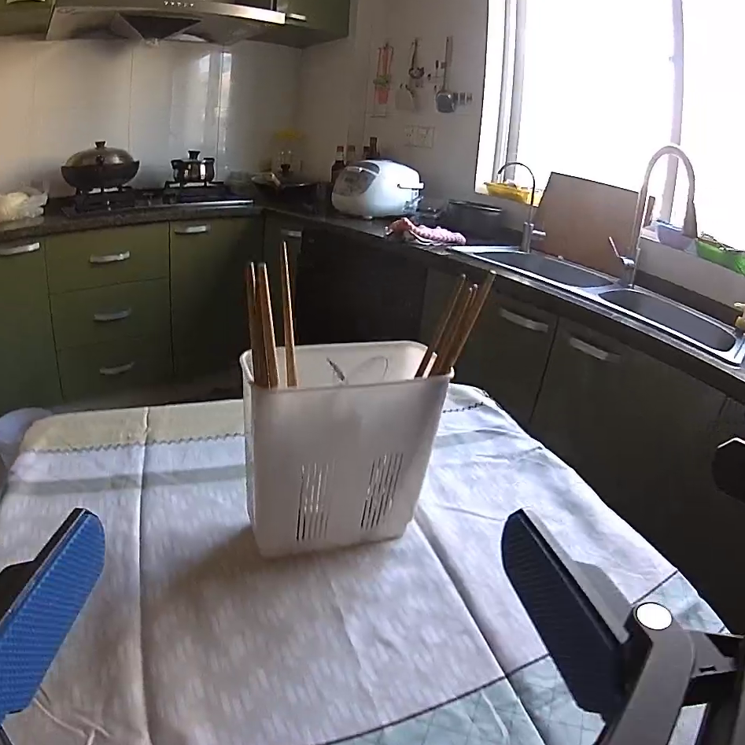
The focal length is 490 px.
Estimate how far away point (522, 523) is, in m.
0.10
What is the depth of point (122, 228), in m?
1.58
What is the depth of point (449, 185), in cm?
171.5
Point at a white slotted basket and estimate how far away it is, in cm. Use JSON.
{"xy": [338, 449], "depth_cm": 32.8}
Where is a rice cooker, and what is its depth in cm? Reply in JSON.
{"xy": [369, 186], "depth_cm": 155.9}
